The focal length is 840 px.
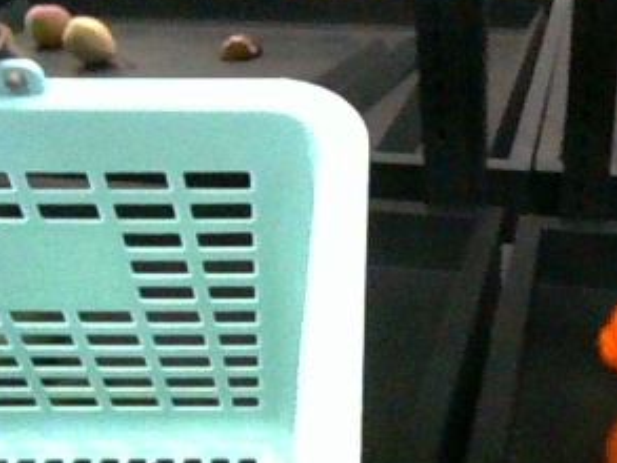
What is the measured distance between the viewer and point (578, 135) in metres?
0.743

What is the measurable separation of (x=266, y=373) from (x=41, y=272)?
10.8 centimetres

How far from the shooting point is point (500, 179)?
2.684 ft

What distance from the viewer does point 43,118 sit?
0.329m

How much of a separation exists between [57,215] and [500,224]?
0.485m

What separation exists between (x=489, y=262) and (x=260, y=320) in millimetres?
314

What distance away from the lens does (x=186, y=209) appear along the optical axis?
1.133 feet

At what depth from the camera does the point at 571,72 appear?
713 millimetres

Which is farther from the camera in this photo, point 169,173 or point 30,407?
point 30,407

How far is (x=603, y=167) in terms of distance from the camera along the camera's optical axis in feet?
2.478

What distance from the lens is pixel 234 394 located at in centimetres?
41.6

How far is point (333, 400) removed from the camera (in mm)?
231

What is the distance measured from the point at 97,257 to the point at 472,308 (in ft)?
0.793

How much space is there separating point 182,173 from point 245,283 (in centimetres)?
5.7

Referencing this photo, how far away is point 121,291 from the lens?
0.379 m

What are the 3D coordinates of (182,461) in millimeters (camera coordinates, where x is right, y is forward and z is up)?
(-63, 426, -116)

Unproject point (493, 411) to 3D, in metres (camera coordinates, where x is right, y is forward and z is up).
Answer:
(0.109, 0.479, -0.106)

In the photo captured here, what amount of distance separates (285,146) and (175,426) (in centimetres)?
18.0

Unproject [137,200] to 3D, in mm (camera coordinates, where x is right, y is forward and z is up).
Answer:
(-65, 344, 11)
